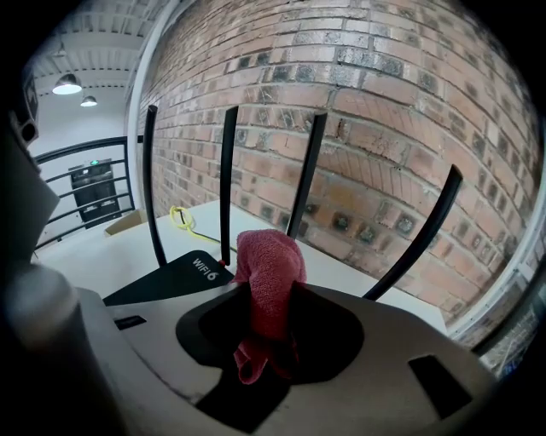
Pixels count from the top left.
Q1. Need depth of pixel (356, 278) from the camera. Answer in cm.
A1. 24.8 cm

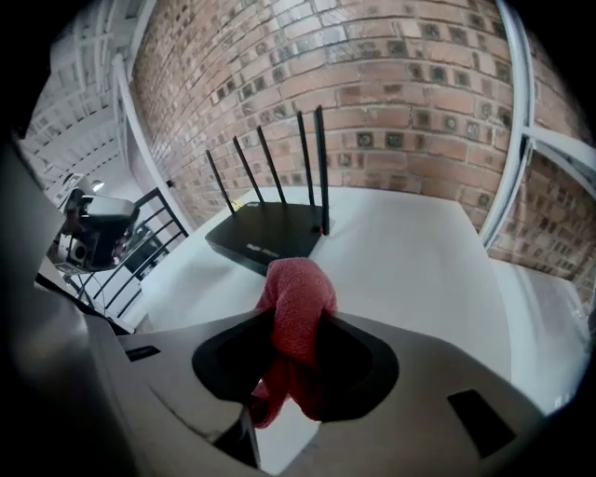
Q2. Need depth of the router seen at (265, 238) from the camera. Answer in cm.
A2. 25.1 cm

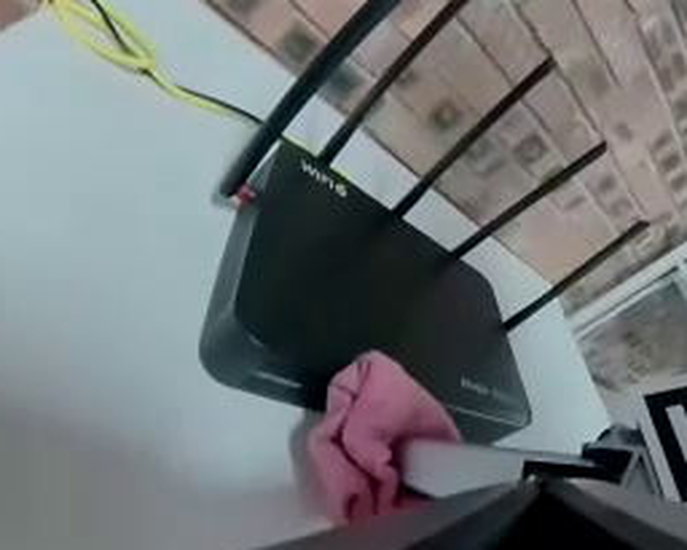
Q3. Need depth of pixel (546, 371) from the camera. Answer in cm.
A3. 49.2 cm

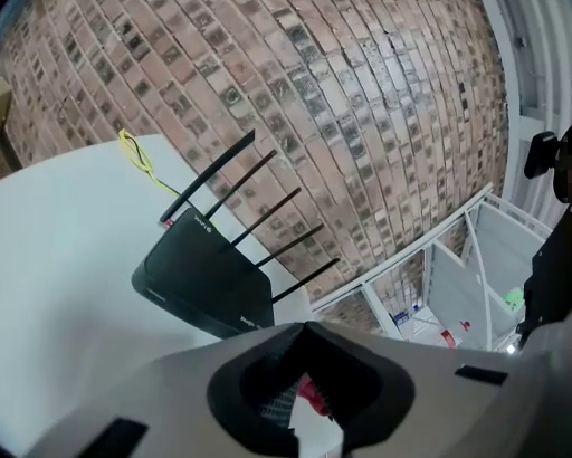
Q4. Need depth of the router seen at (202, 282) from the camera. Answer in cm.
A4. 22.8 cm

